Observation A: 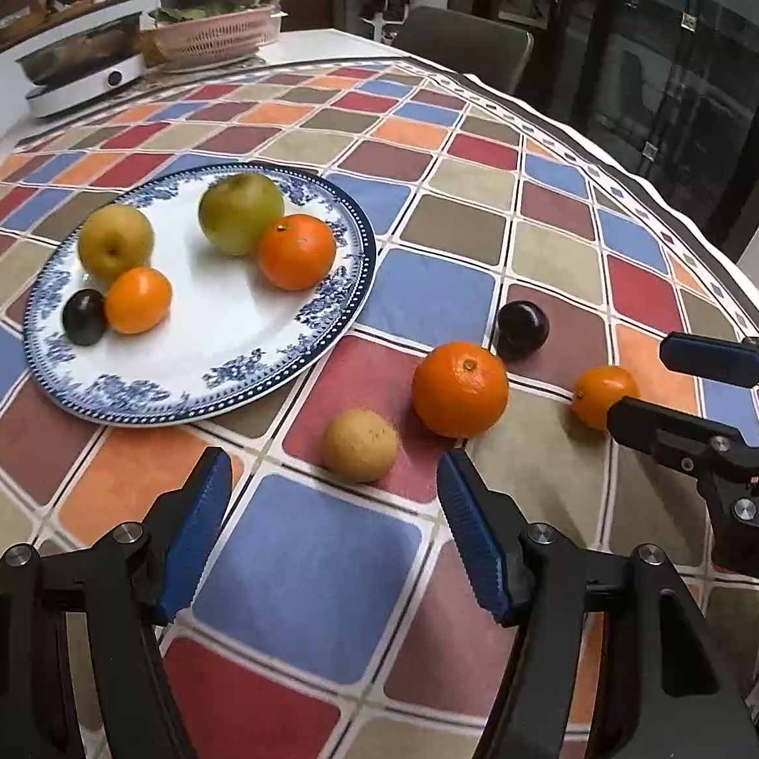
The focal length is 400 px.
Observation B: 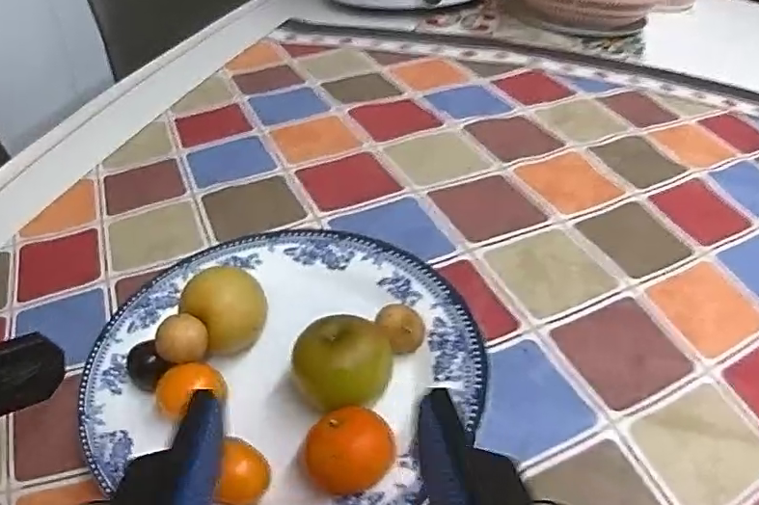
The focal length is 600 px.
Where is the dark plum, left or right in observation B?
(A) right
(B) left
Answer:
(B)
